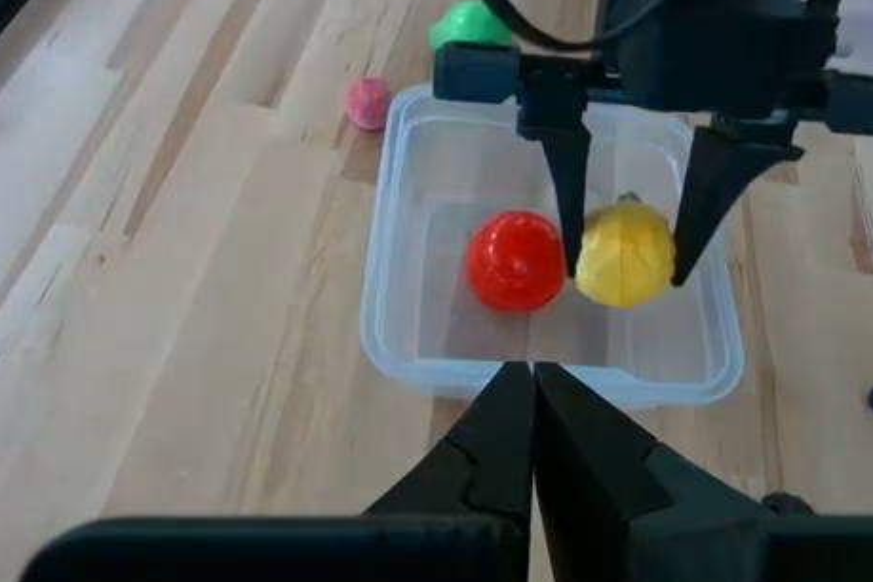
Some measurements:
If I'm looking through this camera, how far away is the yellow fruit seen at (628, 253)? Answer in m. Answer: 0.281 meters
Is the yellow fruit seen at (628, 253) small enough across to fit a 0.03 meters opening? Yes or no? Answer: no
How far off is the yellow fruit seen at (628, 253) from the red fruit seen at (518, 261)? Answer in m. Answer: 0.071 meters
